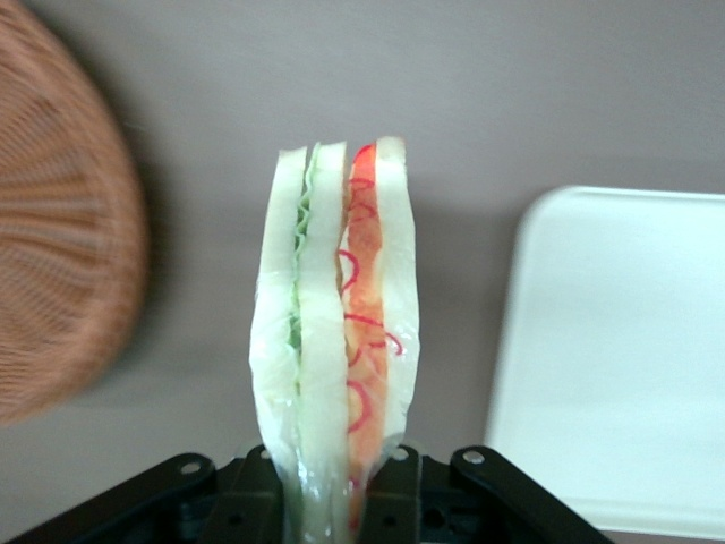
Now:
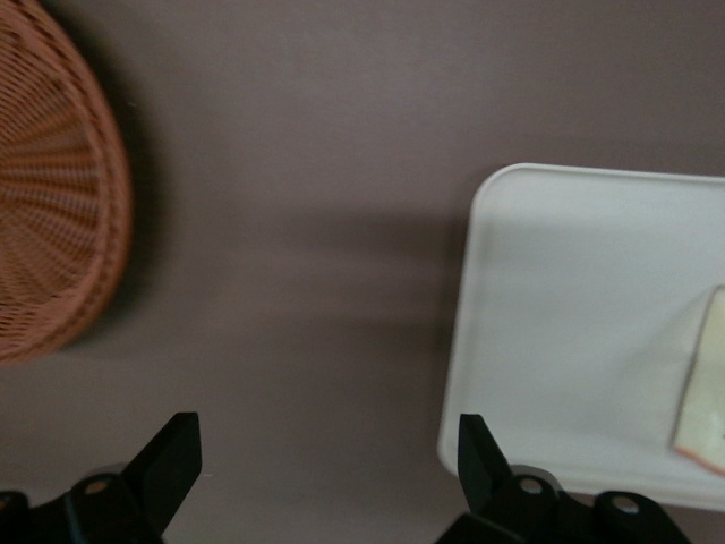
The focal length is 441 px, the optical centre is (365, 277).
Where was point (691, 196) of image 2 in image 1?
out of view
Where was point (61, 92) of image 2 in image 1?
[53, 114]
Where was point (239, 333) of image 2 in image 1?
hidden
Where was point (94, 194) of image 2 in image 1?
[92, 228]
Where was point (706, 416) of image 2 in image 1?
out of view
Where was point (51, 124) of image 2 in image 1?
[41, 150]
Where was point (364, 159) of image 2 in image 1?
hidden
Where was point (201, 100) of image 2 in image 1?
[214, 120]
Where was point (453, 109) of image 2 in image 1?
[498, 126]
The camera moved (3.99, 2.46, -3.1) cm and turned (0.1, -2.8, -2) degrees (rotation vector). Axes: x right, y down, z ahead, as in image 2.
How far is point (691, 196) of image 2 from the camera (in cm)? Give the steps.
Same point in image 1: out of view, so can't triangulate
Depth by eye ≈ 30.3 cm
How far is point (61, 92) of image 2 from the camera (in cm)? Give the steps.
Same point in image 1: (53, 114)
Lens distortion: small
With the camera's turn undone = (53, 114) rotated by (-0.1, 2.8, 2) degrees = (90, 110)
Disparity in x = 90 - 61 = 29 px
Pixels from centre = 90 - 365 = -275 px
Depth = (focal length * move right - pixels from centre * move ahead) / disparity = (441 * 3.99 - (-275) * (-3.1)) / 29 = (1759.59 - 852.5) / 29 = 907.09 / 29 = 31.3 cm
